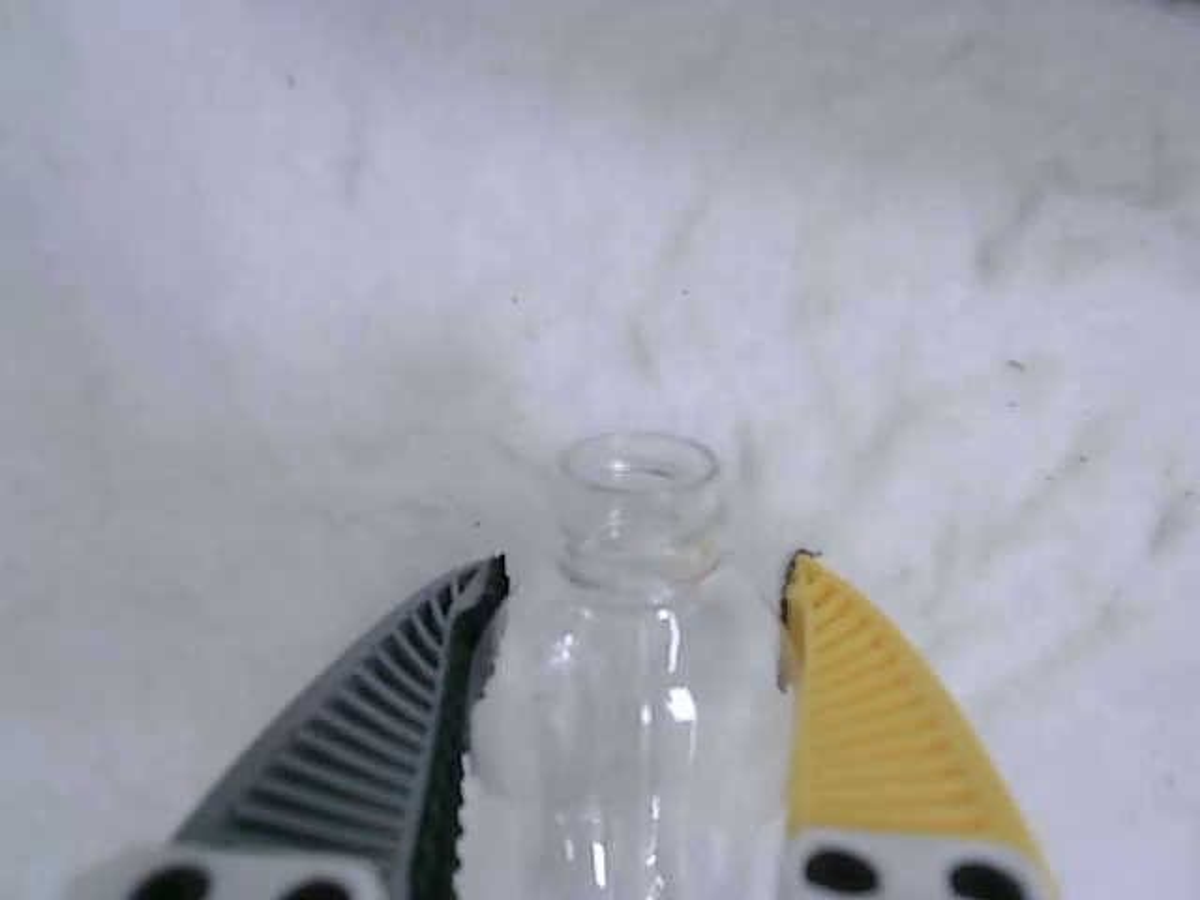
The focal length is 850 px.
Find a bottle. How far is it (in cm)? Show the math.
Pixel: (672, 627)
Opposite edges: (476, 661), (779, 679)
Size in pixels = √((779 - 476)² + (679 - 661)²) = 304 px
Physical size ≈ 4.8 cm
Depth = focal length · physical size / size in pixels = 850 · 4.8 / 304 = 13.4 cm
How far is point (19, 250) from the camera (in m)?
0.133
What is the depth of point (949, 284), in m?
0.131
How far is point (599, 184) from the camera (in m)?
0.130
